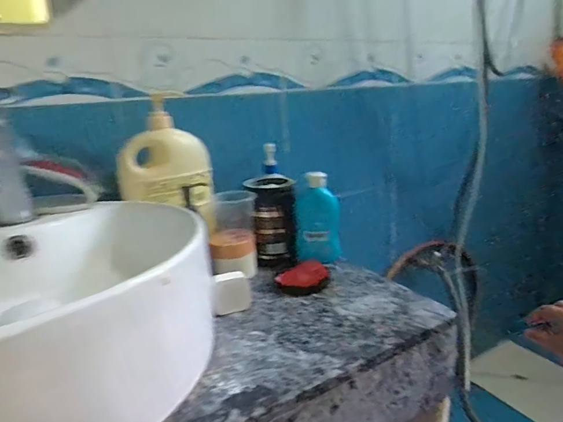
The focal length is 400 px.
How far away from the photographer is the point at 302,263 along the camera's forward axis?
2.230ft

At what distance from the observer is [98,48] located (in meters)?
0.650

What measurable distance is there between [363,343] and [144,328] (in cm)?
24.7

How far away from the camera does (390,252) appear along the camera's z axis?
118.1 centimetres

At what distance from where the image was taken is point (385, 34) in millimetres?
1105

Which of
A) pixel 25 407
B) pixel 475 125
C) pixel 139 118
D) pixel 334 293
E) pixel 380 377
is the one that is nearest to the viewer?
pixel 25 407

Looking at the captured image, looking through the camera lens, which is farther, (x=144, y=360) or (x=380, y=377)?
(x=380, y=377)

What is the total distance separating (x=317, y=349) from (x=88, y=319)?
0.249 meters

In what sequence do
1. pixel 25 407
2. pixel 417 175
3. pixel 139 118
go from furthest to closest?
pixel 417 175 > pixel 139 118 > pixel 25 407

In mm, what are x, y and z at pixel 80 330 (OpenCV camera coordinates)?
(-191, 114, 379)

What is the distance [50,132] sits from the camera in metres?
0.624

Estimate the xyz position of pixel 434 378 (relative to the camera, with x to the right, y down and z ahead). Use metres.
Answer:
(0.200, 0.220, 0.521)

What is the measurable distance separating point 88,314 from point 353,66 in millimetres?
790

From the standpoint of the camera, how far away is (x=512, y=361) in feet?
3.884

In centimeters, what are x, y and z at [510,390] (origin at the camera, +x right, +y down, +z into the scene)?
(71.4, 56.1, 124.2)

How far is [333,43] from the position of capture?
884mm

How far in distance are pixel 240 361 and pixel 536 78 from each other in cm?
183.7

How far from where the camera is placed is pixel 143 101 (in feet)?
2.262

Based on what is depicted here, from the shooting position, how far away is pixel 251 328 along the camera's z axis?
51.6 centimetres

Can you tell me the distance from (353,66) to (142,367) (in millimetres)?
795

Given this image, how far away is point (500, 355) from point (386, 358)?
0.962 meters

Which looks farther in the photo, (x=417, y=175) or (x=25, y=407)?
(x=417, y=175)

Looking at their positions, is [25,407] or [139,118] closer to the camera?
[25,407]
